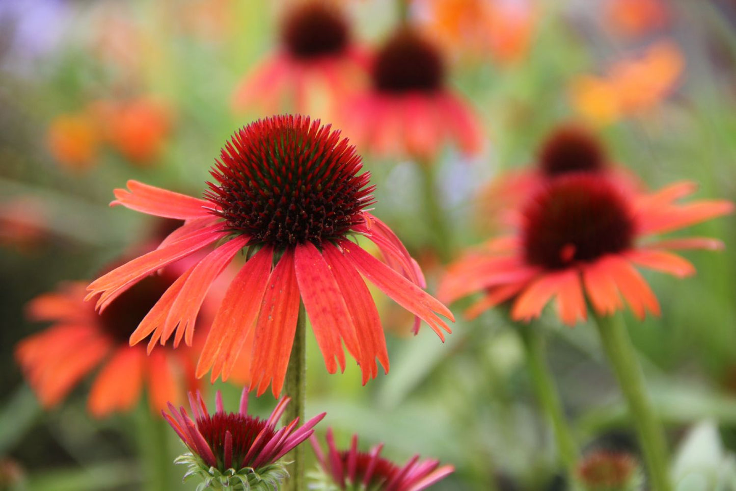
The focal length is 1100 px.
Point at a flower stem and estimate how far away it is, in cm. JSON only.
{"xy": [297, 397], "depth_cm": 23.8}
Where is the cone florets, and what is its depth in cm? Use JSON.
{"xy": [289, 182], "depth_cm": 26.0}
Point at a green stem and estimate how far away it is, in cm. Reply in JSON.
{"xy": [636, 398], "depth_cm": 32.6}
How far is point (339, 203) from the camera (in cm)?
25.9
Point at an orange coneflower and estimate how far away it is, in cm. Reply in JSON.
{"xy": [285, 254], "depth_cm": 25.0}
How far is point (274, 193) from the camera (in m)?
0.259
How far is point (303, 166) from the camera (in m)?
0.262
